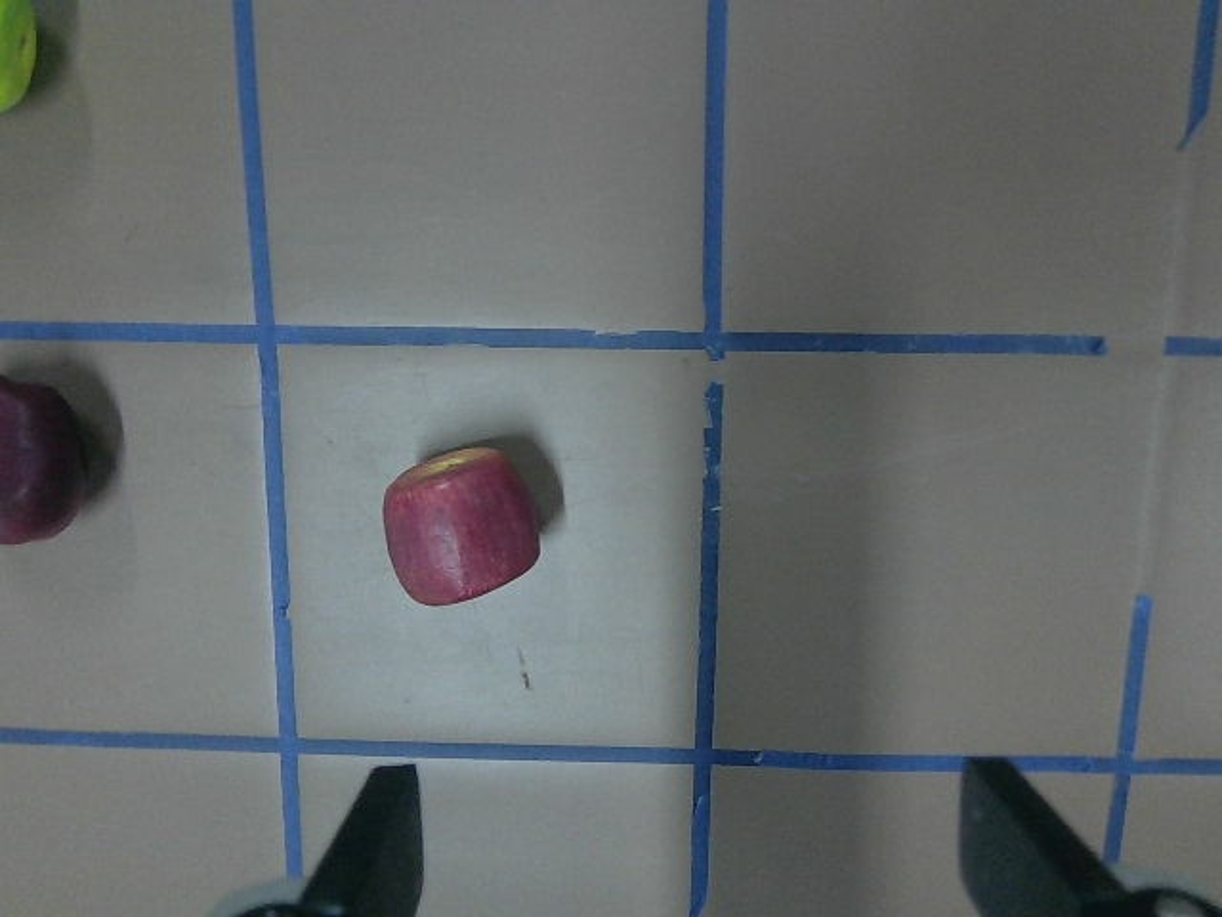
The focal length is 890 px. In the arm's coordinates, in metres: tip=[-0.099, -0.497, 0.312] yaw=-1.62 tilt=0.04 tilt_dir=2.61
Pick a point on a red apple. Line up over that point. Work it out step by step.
Red apple: pixel (461, 520)
Spot straight below the gripper: (653, 479)
Error right in the image ≈ -0.096 m
Error up in the image ≈ -0.011 m
Image right, in the arm's axes = (cos(yaw), sin(yaw)) = (cos(-1.62), sin(-1.62)) = (-0.049, -0.999)
Image up, in the arm's axes = (-sin(yaw), cos(yaw)) = (0.999, -0.049)
Move = error right × image right + error up × image up = -0.096 × (-0.049, -0.999) + (-0.011) × (0.999, -0.049) = (-0.006, 0.096) m
New position = tip + move = (-0.099, -0.497) + (-0.006, 0.096) = (-0.105, -0.401) m
Distance to move = √((-0.006)² + 0.096²) = 0.096 m
Lined up to begin with (within 0.02 m)? 0.096 ≥ 0.02, so no
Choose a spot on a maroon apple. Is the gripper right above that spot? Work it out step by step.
Maroon apple: pixel (41, 434)
Spot straight below the gripper: (653, 479)
Error right in the image ≈ -0.310 m
Error up in the image ≈ 0.035 m
Image right, in the arm's axes = (cos(yaw), sin(yaw)) = (cos(-1.62), sin(-1.62)) = (-0.049, -0.999)
Image up, in the arm's axes = (-sin(yaw), cos(yaw)) = (0.999, -0.049)
Move = error right × image right + error up × image up = -0.310 × (-0.049, -0.999) + 0.035 × (0.999, -0.049) = (0.050, 0.308) m
New position = tip + move = (-0.099, -0.497) + (0.050, 0.308) = (-0.049, -0.189) m
Distance to move = √(0.050² + 0.308²) = 0.312 m
Lined up (within 0.02 m)? 0.312 ≥ 0.02, so no
